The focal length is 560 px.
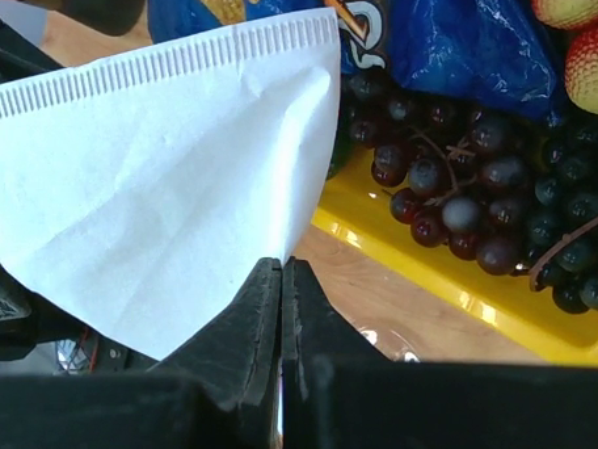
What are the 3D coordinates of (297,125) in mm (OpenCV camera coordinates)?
(-1, -24, 134)

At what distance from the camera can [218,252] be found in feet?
0.497

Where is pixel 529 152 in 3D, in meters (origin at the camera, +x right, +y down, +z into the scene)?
(0.112, -0.035, 0.275)

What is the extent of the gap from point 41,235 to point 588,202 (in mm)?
209

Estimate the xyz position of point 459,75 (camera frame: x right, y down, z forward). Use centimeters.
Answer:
(7.4, -6.9, 25.8)

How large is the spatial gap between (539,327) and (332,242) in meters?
0.172

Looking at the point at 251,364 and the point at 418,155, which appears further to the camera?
the point at 418,155

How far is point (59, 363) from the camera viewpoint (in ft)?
2.128

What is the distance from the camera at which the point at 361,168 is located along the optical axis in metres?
0.340

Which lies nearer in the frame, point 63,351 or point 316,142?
point 316,142

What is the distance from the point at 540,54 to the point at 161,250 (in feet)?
0.595

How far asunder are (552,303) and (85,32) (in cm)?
57.1

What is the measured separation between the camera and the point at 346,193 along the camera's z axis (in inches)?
13.33

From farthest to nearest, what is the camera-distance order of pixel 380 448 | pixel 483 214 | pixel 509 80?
1. pixel 483 214
2. pixel 509 80
3. pixel 380 448

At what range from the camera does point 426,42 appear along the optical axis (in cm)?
25.8

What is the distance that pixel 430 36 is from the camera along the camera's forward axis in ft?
0.838

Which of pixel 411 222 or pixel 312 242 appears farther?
pixel 312 242

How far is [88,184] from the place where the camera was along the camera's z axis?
14.3 centimetres

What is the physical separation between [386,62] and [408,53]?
1.2 centimetres

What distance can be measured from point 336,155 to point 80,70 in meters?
0.214

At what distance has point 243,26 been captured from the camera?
129 millimetres

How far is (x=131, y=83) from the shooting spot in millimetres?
134

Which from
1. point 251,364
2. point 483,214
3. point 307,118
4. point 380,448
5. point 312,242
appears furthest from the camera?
point 312,242
